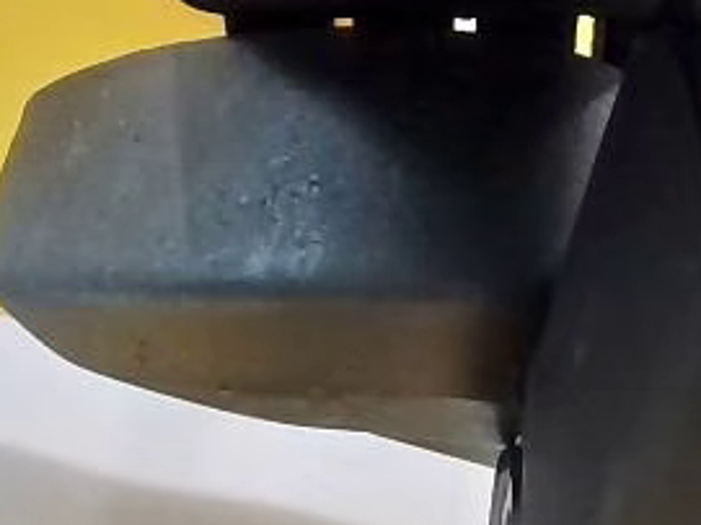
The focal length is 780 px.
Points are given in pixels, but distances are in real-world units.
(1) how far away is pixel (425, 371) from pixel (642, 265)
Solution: Looks like 30 millimetres.
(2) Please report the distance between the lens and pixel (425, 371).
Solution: Maybe 88 millimetres.
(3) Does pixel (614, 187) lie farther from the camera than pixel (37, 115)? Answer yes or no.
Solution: no
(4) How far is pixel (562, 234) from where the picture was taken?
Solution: Estimated at 77 millimetres.
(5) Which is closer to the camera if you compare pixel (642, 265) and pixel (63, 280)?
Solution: Pixel (642, 265) is nearer.
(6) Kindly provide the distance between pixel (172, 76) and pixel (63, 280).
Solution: Roughly 28 millimetres in a straight line.
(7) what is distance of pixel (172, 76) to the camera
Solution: Pixel (172, 76) sits about 100 millimetres away.
